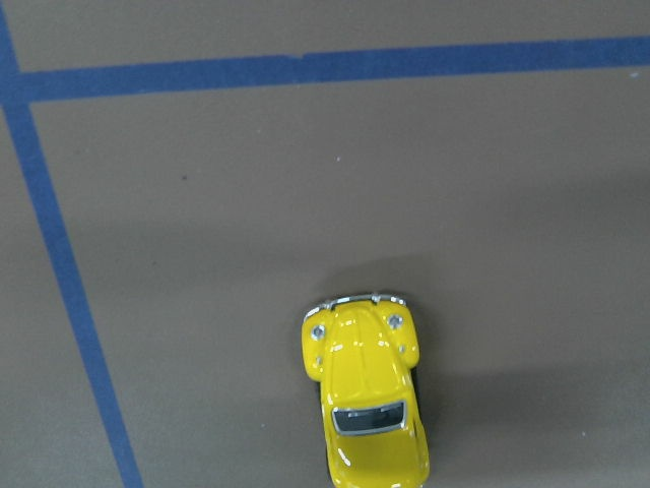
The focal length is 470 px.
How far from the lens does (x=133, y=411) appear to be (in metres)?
0.229

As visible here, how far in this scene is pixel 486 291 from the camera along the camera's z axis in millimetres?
207

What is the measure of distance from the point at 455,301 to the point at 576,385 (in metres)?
0.081

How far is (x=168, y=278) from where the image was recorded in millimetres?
200

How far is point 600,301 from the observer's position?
21.0cm

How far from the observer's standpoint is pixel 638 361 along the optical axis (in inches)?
8.85

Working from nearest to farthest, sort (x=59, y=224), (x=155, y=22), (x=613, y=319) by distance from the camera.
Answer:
(x=155, y=22), (x=59, y=224), (x=613, y=319)

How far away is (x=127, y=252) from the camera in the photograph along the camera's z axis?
7.68 inches

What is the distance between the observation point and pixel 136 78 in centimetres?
16.8

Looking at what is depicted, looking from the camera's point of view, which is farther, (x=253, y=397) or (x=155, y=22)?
(x=253, y=397)

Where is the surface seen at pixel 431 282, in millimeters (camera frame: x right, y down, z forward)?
(46, 16, 204)

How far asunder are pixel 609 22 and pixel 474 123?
0.056 m

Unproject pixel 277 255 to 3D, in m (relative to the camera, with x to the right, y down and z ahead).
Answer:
(-0.020, 0.004, 0.197)

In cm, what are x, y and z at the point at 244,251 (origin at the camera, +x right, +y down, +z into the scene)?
(-3.4, 0.2, 19.6)

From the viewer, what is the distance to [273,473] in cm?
24.9

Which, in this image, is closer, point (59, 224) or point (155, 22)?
point (155, 22)

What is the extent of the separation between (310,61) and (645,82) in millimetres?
123

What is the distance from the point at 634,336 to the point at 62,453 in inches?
11.24

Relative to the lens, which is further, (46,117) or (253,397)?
(253,397)

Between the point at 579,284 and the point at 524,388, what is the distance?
0.195 feet

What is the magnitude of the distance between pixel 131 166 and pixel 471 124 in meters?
0.130

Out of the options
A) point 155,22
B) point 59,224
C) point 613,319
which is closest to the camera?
point 155,22

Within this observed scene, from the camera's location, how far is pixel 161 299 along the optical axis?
8.04 inches
